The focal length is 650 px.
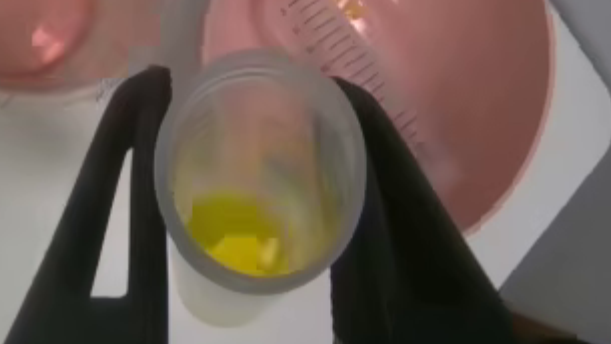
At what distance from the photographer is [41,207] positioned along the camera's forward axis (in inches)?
10.11

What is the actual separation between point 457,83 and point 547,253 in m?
0.411

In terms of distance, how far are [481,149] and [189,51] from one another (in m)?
0.129

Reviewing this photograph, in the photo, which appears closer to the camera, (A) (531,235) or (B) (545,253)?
(A) (531,235)

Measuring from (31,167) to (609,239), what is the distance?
0.460 metres

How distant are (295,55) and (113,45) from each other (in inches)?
3.14

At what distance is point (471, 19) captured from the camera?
0.290 meters

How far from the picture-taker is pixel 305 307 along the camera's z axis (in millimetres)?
324

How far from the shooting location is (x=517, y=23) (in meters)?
0.279

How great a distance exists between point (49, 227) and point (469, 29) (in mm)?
198

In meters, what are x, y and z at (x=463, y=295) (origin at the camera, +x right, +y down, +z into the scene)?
(0.019, 0.015, 0.085)

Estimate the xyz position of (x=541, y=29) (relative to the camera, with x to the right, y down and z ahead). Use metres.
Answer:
(0.092, -0.057, 0.274)

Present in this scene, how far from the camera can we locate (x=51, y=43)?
0.813ft

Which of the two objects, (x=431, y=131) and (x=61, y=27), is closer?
(x=61, y=27)

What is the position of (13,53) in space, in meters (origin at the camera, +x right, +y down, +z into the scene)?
(-0.116, -0.047, 0.241)

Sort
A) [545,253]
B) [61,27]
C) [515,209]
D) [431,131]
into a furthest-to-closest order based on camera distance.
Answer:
[545,253], [515,209], [431,131], [61,27]

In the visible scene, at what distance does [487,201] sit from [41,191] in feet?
0.586

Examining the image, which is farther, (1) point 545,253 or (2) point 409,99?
(1) point 545,253

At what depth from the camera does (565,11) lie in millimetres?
375

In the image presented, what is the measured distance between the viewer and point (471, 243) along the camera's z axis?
1.210 ft

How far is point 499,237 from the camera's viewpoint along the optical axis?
1.241ft

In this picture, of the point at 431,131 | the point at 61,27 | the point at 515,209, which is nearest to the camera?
the point at 61,27

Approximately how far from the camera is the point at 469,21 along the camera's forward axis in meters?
0.291
